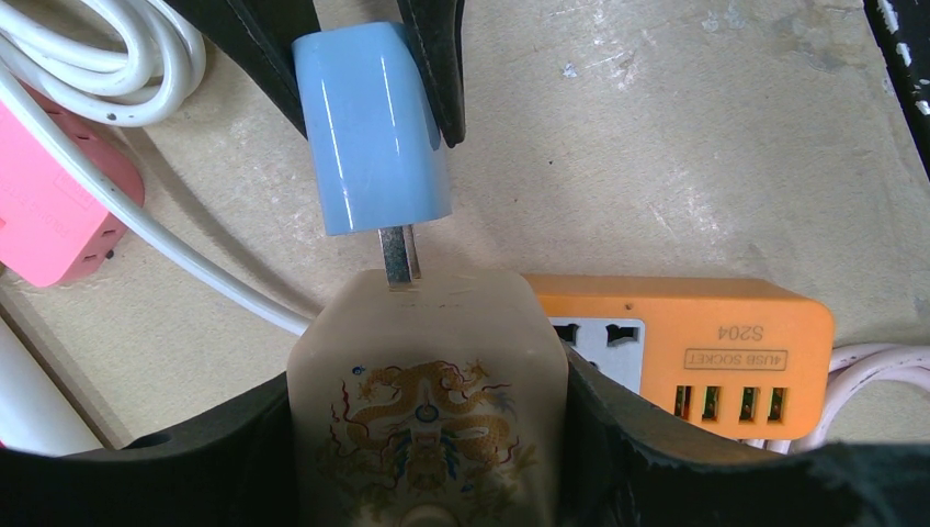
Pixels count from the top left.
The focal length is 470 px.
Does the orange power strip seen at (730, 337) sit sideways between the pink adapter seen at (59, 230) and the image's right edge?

yes

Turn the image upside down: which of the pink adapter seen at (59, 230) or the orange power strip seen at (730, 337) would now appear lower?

the pink adapter

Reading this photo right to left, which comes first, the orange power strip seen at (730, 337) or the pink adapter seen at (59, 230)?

the orange power strip

